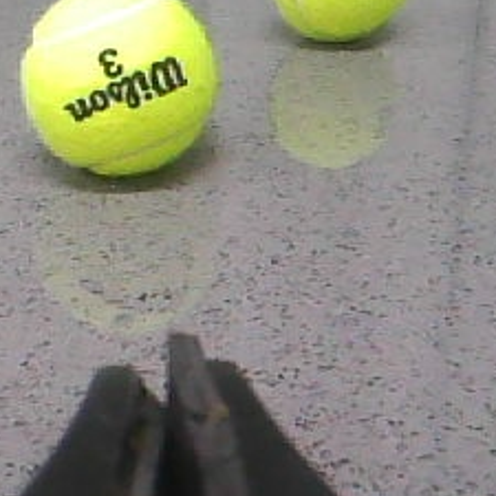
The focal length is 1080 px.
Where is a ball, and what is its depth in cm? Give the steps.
Position in the image: (122, 78)
Opposite edges: (32, 45), (207, 112)
Size in pixels = sqrt((207 - 32)^2 + (112 - 45)^2) = 187 px
Physical size: about 6.6 cm
Distance = focal length * physical size / size in pixels = 1080 * 6.6 / 187 = 38.1 cm
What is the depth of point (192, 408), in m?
0.11
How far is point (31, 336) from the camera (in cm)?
30.2
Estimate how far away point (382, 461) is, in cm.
24.5
